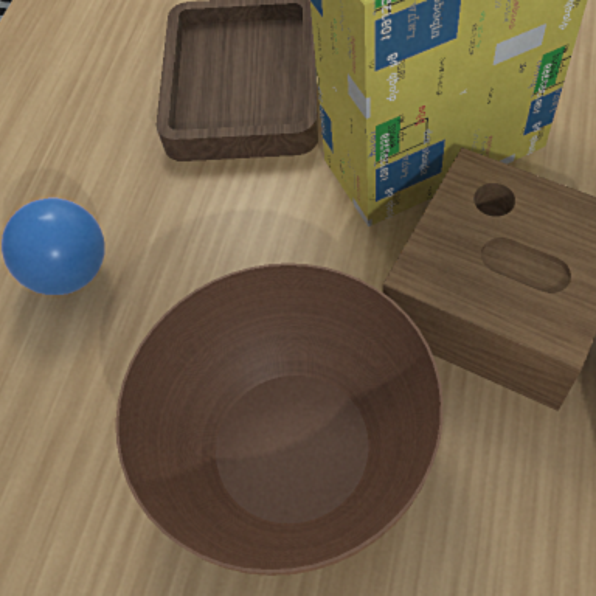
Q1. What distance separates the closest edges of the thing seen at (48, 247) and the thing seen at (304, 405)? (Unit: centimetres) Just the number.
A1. 7.4

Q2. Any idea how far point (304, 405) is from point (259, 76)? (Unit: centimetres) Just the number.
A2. 22.3

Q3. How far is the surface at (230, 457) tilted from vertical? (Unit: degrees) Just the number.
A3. 90

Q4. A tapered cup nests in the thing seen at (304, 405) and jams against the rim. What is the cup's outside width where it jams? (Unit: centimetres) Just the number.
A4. 13.5

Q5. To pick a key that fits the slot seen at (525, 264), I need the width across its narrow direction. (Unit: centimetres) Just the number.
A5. 2.1

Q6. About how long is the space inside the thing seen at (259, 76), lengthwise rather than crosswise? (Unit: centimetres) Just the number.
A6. 10.3

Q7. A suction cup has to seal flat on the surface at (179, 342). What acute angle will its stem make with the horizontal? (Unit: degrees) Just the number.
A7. 19

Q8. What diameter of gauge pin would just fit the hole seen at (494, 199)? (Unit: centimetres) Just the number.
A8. 2.1

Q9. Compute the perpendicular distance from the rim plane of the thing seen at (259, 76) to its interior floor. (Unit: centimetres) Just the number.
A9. 1.3

